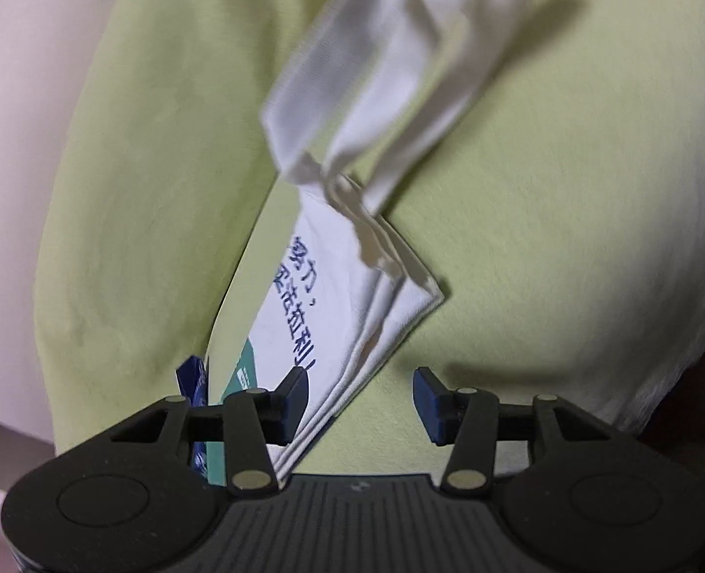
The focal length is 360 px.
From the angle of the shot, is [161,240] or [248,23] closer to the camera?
[248,23]

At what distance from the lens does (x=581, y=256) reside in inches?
5.94

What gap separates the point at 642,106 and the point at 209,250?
2.239 ft

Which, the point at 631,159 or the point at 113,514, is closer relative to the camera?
the point at 113,514

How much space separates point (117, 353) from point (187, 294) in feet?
0.82

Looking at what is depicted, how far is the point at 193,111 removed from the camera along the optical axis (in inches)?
20.87

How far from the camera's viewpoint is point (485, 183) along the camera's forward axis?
0.21 meters

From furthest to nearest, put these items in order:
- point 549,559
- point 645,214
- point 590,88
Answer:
1. point 590,88
2. point 645,214
3. point 549,559

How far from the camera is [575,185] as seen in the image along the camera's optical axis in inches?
6.23

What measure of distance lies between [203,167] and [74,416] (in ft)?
2.65

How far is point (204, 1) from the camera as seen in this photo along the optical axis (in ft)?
1.42

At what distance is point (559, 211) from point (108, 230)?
710 millimetres

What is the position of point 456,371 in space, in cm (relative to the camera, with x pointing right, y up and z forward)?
(5.7, -4.7, 19.7)

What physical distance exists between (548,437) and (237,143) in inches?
24.70

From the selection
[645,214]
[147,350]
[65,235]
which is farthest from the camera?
[147,350]

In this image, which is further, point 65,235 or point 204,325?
point 204,325

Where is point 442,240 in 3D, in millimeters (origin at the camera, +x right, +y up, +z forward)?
(56, 28, 225)

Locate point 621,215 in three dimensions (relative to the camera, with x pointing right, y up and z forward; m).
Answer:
(0.125, 0.033, 0.137)

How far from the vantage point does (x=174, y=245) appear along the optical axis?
64.1 cm

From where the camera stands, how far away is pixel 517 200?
186 millimetres

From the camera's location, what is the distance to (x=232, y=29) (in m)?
0.47

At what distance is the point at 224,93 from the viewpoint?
1.728 ft

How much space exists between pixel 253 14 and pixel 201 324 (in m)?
0.61
